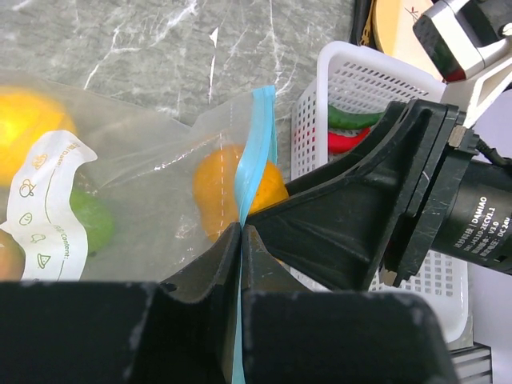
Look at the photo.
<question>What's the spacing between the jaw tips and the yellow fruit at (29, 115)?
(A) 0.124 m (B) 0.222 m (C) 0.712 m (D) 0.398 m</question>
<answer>B</answer>
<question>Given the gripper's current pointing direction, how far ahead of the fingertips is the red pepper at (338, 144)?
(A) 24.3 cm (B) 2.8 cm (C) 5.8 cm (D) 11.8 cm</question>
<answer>A</answer>
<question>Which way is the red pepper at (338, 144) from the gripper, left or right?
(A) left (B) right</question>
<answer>B</answer>
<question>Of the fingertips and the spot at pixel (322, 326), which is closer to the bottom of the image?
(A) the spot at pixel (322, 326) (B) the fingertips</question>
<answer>A</answer>
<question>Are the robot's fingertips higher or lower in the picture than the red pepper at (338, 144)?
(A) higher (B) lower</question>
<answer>B</answer>
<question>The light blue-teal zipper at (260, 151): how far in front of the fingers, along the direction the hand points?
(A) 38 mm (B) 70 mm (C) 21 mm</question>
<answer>A</answer>
